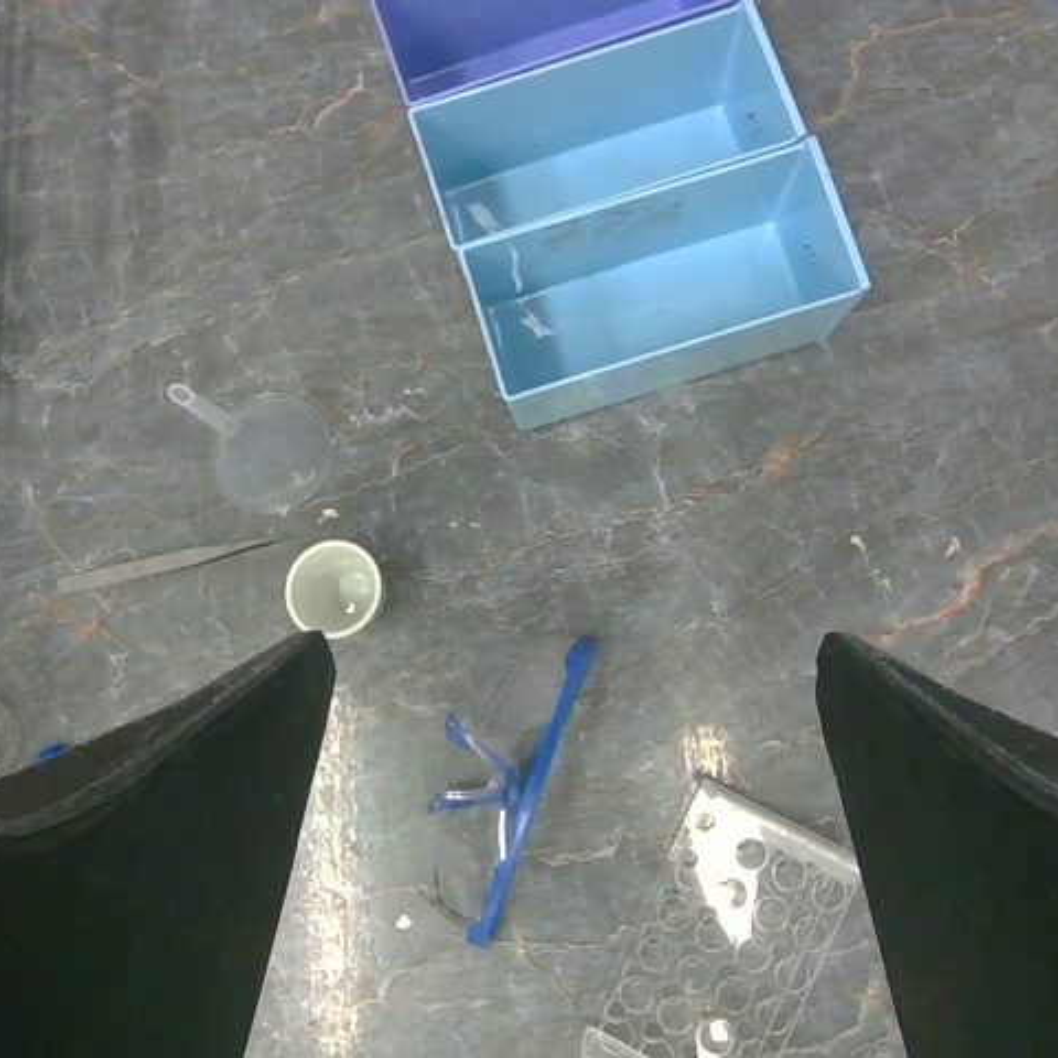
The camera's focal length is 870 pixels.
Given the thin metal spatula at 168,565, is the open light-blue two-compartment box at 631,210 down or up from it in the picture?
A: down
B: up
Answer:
B
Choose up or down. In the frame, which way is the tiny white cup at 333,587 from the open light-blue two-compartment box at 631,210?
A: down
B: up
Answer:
A
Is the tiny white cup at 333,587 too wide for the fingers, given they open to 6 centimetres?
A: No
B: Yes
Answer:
A
